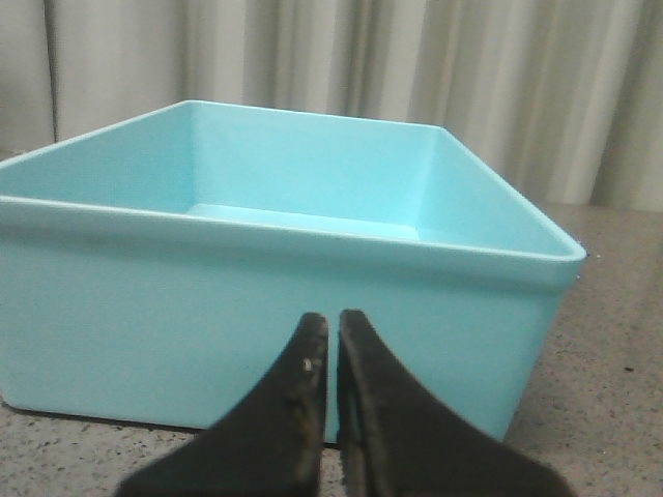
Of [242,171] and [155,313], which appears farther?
[242,171]

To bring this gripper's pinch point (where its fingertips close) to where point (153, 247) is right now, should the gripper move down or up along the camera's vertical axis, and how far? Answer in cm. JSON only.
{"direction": "up", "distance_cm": 2.6}

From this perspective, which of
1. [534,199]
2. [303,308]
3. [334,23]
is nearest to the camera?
[303,308]

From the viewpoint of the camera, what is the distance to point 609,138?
67.3 cm

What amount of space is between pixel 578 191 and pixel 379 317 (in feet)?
1.932

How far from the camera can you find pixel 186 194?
0.463 metres

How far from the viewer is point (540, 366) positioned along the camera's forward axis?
0.310 meters

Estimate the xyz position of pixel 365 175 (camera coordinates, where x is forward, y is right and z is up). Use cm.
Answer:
(49.0, 3.2, 5.0)

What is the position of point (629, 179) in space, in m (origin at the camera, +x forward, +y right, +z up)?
(0.692, 0.398, 0.065)

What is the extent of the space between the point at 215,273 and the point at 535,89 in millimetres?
589

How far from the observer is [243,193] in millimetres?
495

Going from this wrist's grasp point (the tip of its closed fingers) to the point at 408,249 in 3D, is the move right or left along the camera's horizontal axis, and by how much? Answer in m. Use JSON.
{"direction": "right", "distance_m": 0.028}

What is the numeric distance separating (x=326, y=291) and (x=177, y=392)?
80 millimetres

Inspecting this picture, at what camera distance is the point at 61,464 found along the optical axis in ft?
0.666

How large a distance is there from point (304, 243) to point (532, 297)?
8.9 cm

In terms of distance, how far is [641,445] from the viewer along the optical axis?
253 mm

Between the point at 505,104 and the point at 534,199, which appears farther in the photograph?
the point at 534,199

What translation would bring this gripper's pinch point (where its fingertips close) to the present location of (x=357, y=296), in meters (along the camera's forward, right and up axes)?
(0.080, 0.010, 0.007)

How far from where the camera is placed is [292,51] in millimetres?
645

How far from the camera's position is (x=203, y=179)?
48.7 cm

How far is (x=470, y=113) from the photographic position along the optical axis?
674mm

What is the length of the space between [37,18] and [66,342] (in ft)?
1.737

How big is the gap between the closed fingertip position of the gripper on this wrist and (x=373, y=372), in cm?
3.4

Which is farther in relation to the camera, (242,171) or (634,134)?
(634,134)

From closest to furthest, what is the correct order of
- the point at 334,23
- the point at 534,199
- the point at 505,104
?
the point at 334,23
the point at 505,104
the point at 534,199

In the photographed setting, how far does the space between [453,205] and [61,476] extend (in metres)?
0.290

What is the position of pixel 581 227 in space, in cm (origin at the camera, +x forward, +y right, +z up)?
(60.7, 29.4, 0.1)
